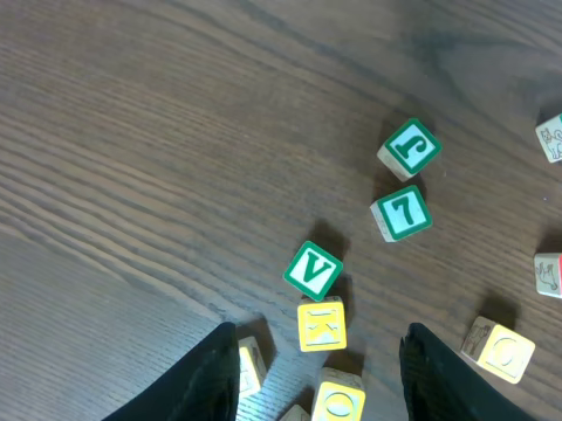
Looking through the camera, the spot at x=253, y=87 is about 29.8 cm away.
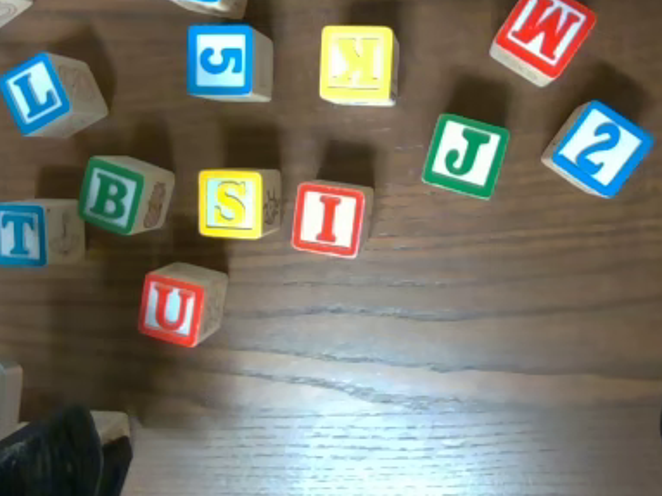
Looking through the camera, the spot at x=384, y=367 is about 28.3 cm away.
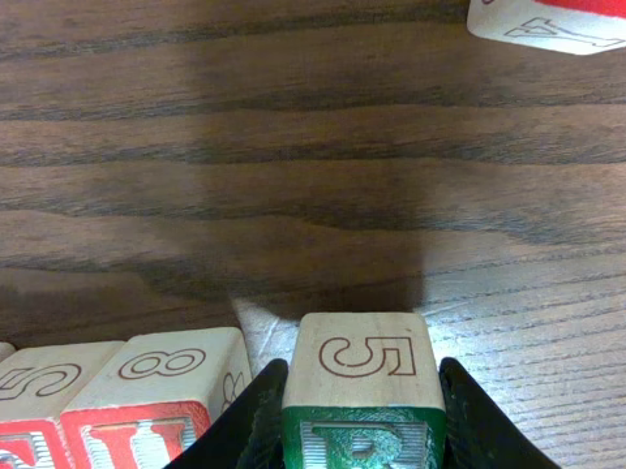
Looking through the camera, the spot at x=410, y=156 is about 9.9 cm away.
